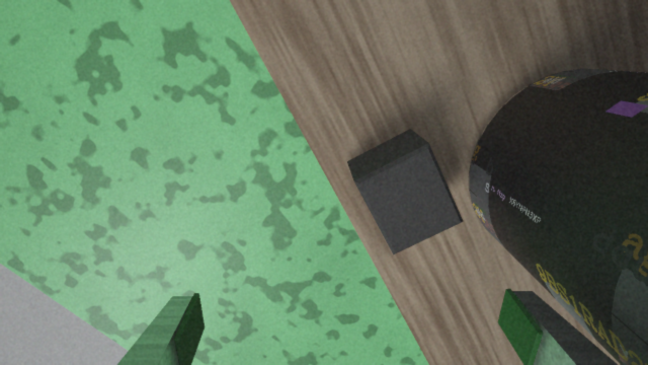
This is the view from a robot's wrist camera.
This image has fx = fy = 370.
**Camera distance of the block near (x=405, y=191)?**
0.121 m.

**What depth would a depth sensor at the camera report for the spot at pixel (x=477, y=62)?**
0.132 m.

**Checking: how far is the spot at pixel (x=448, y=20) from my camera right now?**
0.127 m.

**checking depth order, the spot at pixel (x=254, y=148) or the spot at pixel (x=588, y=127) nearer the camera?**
The spot at pixel (x=588, y=127).

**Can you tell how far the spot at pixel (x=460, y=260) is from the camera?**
0.160 m.

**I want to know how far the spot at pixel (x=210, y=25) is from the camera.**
0.125 m.

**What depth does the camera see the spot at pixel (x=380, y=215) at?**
0.124 m.

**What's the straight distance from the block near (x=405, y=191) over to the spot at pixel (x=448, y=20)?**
0.061 m.

